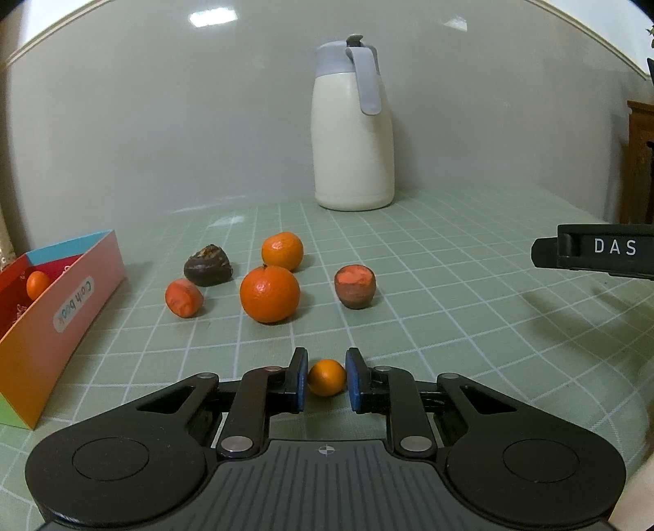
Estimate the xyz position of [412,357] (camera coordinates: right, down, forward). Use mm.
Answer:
(51, 44, 170)

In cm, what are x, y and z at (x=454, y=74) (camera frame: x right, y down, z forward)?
(25.4, -41.1, 46.5)

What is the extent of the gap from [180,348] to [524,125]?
75.9cm

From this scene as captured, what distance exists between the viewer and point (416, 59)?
448 millimetres

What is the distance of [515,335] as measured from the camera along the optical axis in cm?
17.4

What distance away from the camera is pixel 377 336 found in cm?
19.1

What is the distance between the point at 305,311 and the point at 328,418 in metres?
0.098

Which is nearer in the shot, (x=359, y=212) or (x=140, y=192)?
(x=359, y=212)

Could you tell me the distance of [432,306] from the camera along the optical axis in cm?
21.5

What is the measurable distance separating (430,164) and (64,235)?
0.804 meters

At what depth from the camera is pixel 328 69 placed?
35.5 centimetres

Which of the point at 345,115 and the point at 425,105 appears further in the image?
the point at 425,105

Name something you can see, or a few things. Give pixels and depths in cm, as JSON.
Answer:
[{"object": "dark wrinkled fruit", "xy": [207, 266], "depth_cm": 25.8}, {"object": "grey lid", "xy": [333, 60], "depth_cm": 34.5}, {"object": "green checked table", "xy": [449, 310], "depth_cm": 20.9}, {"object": "small orange fruit", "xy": [325, 378], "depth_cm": 14.1}]

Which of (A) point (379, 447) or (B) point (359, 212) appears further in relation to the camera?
(B) point (359, 212)

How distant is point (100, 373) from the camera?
16.3 centimetres

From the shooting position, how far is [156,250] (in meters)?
0.368

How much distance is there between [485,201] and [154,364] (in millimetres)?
530

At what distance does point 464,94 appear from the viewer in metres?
0.485
